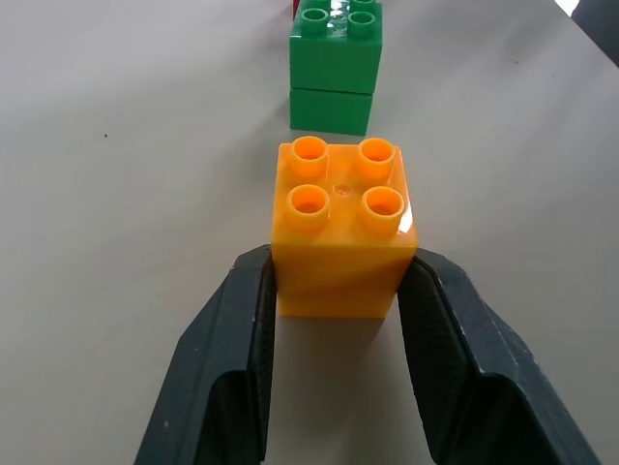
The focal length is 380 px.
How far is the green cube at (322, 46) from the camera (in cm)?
13.6
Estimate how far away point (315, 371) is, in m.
0.096
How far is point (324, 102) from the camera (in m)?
0.154
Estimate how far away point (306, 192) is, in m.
0.086
